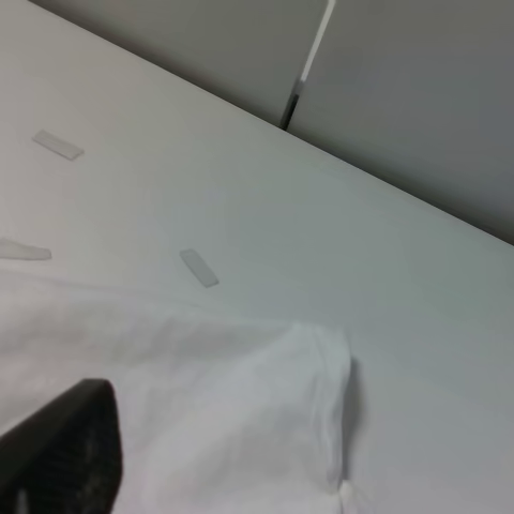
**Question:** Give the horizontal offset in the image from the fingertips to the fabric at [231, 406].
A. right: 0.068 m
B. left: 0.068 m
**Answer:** B

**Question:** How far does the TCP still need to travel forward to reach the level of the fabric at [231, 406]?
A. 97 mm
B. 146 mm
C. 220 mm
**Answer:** C

